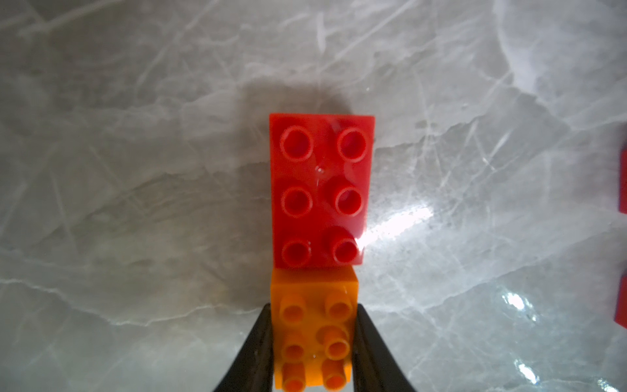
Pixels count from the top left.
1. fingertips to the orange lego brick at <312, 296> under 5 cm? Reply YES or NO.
YES
